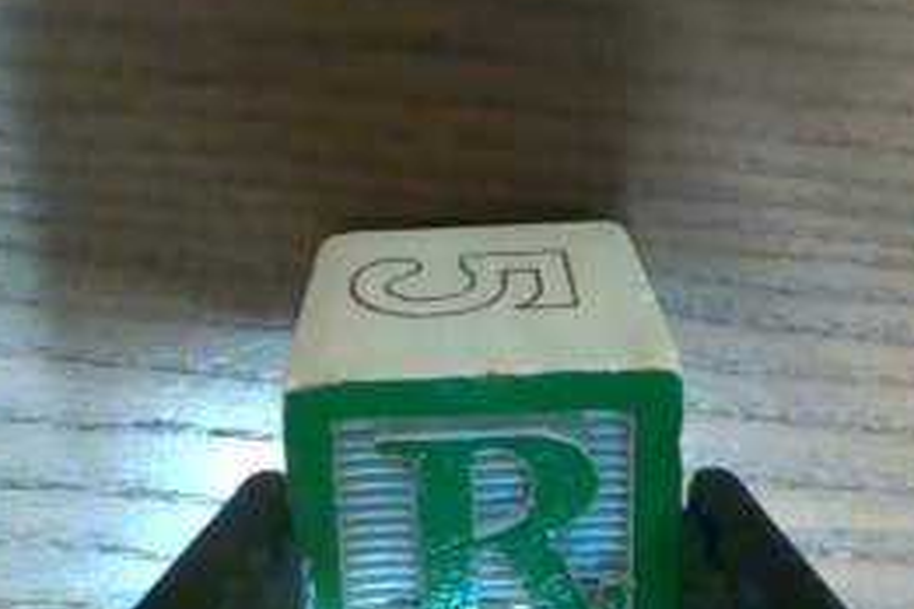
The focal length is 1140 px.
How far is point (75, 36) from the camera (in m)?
0.106
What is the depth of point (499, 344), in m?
0.089
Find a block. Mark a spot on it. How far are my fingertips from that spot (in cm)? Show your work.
Where the fingertips would meet: pixel (455, 540), depth ≈ 9.5 cm
Block: pixel (485, 383), depth ≈ 8.4 cm
Ahead = object depth - fingertip depth = 8.4 - 9.5 = -1.1 cm
Right of the fingertips ≈ 0.2 cm
Down from the fingertips ≈ -1.6 cm
Total distance = √(ahead² + right² + down²) = √((-1.1)² + 0.2² + (-1.6)²) = 2.0 cm
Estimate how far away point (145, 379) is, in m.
0.114
